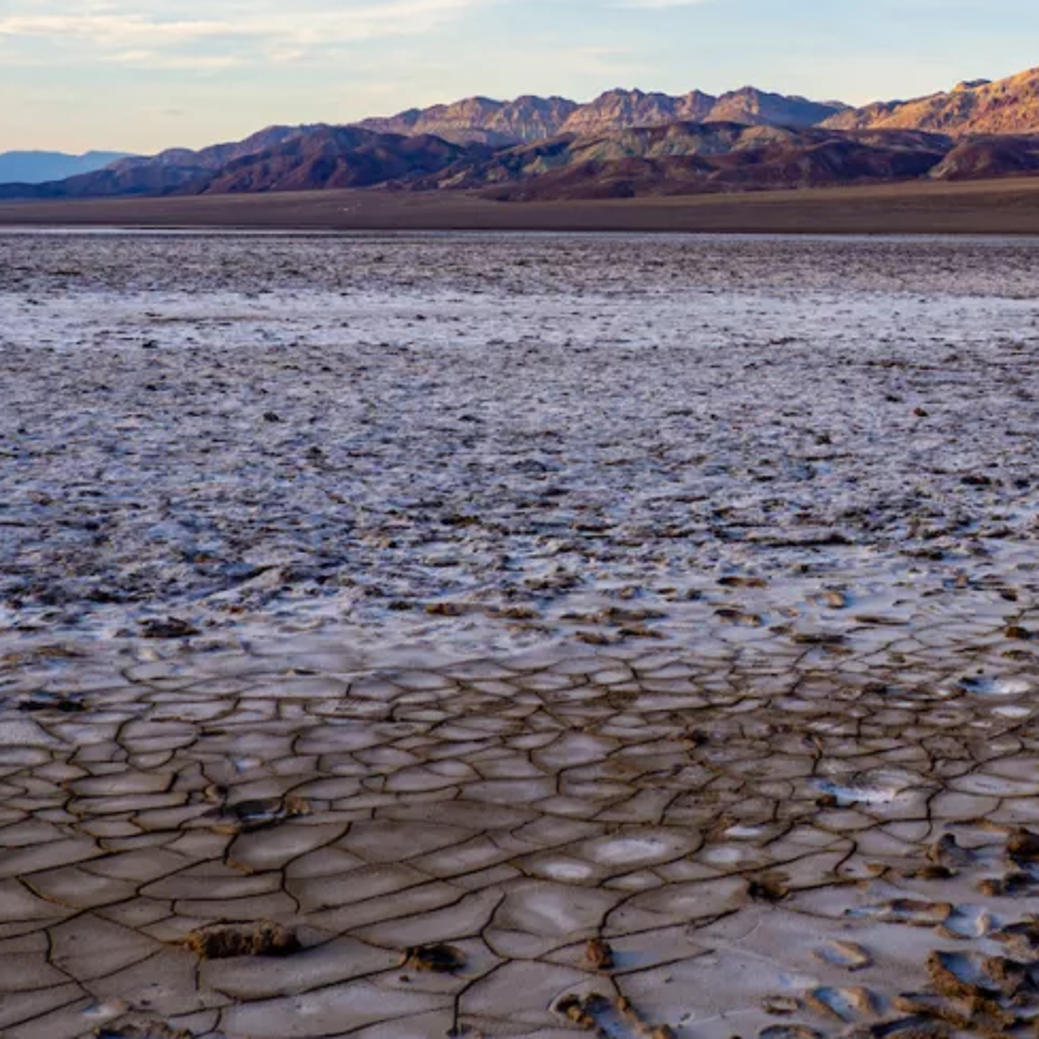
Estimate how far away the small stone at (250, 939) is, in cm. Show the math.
Edges: (184, 942), (299, 936)
Actual span ~ 26.3 cm
Span in the image = sqrt((299 - 184)**2 + (942 - 936)**2) = 115 px
Focal length ~ 1720 px
Distance from the camera = focal length * actual span / span in the image = 1720 * 26.3 / 115 = 393.4 cm
